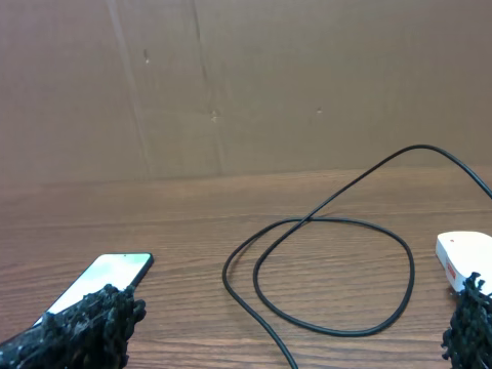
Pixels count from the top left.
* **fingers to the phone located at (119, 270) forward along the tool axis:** 254 mm.
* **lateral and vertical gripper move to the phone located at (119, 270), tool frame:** 220 mm to the left and 197 mm down.
